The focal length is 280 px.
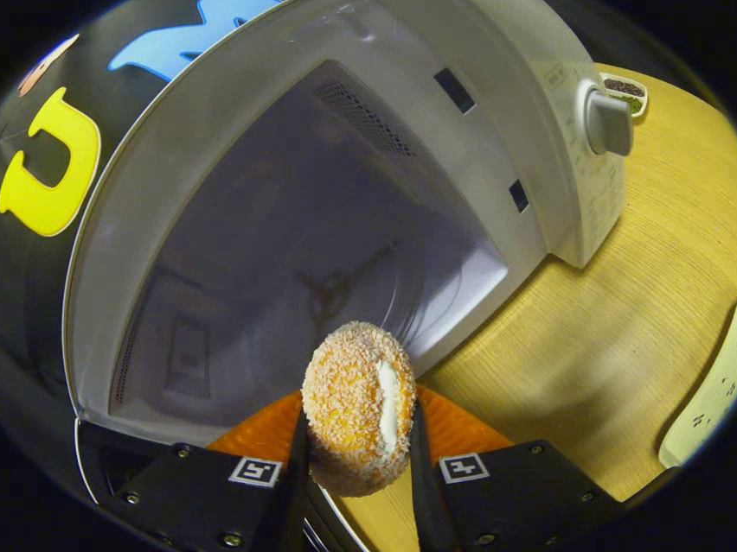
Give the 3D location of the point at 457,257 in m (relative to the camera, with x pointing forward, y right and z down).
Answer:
(0.213, 0.071, -0.016)

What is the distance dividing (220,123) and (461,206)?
12.8 centimetres

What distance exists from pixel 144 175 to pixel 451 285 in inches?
8.05

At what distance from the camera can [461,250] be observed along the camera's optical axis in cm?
21.2

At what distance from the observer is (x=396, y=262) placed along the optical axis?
0.823 feet

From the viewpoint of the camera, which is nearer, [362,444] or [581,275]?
[362,444]

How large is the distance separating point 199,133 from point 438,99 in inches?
3.65

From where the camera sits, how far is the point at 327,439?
9.7 centimetres

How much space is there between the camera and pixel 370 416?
10.0 cm

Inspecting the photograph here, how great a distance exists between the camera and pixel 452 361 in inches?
8.72

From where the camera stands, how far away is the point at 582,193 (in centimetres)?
11.0

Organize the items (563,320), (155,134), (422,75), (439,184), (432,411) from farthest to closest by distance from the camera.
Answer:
(563,320) > (439,184) > (432,411) > (422,75) > (155,134)

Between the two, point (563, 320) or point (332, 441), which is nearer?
point (332, 441)

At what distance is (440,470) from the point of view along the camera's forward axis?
0.202 ft

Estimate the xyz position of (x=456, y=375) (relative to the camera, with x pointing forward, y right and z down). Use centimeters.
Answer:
(21.4, 7.6, 9.6)

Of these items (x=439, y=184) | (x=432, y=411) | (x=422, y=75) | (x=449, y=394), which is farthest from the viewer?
(x=449, y=394)

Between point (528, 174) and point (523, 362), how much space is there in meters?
0.156

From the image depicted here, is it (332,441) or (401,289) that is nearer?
(332,441)

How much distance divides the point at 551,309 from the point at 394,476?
18.1cm

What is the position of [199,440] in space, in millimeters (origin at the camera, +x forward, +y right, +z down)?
(150, -132, 150)

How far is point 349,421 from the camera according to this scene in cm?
9.8

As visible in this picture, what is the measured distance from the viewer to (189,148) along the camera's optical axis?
6.8 centimetres

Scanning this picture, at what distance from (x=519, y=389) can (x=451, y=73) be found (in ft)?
0.759
